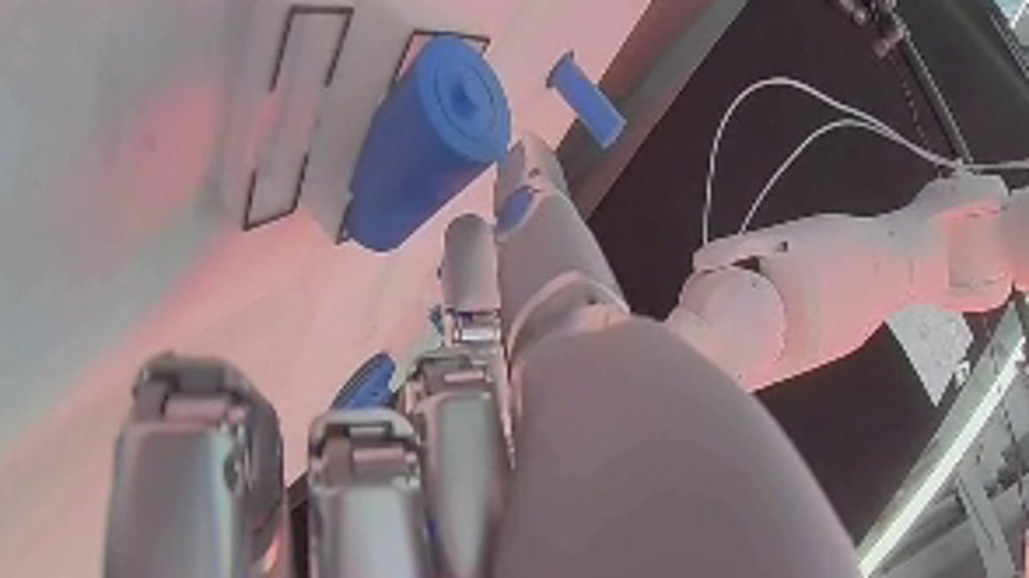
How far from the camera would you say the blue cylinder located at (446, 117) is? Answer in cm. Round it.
About 12 centimeters.
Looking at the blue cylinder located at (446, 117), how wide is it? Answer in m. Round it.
About 0.03 meters.
